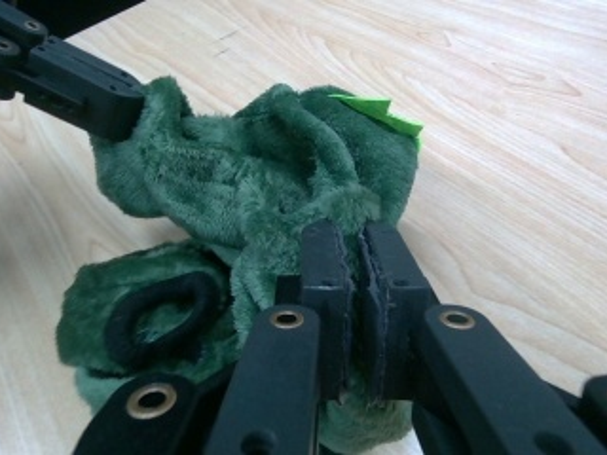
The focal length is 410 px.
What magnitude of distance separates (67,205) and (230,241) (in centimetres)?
17.2

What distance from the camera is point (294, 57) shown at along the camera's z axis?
0.331 metres

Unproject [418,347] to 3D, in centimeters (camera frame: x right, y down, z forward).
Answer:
(2.0, 2.1, 7.2)

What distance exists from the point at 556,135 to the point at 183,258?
218 mm

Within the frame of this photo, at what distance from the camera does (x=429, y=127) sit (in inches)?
10.09

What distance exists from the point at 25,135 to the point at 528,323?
0.365 meters

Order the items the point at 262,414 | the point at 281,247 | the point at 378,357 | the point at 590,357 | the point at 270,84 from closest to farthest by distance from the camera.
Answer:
the point at 262,414 < the point at 378,357 < the point at 281,247 < the point at 590,357 < the point at 270,84

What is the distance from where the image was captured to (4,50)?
145mm

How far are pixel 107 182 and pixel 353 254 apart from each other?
12.4 cm

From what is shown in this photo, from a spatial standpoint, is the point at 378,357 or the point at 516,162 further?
the point at 516,162

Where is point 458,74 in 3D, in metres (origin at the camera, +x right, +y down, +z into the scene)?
(0.108, -0.106, 0.284)

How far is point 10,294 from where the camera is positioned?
22.8 centimetres

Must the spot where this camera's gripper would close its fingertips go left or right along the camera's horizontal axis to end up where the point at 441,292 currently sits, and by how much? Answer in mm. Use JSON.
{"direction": "right", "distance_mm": 53}

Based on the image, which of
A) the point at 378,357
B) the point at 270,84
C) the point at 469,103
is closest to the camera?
the point at 378,357

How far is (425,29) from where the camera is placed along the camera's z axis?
32.6cm

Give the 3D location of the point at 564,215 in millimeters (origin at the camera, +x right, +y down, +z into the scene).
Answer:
(131, -6, 203)

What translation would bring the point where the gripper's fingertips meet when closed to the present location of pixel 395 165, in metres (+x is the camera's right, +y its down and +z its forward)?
(0.019, -0.027, 0.022)

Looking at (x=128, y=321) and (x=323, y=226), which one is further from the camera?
(x=128, y=321)

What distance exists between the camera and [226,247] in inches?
6.19

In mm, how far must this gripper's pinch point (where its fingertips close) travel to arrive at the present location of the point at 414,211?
118

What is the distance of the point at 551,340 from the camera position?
16.8cm

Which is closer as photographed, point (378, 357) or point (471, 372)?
point (471, 372)

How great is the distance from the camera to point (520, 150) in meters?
0.233

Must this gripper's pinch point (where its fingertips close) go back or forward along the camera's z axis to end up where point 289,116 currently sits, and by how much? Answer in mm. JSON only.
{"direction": "forward", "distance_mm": 25}

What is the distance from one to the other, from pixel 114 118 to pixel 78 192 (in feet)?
0.443

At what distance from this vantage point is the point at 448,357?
0.060m
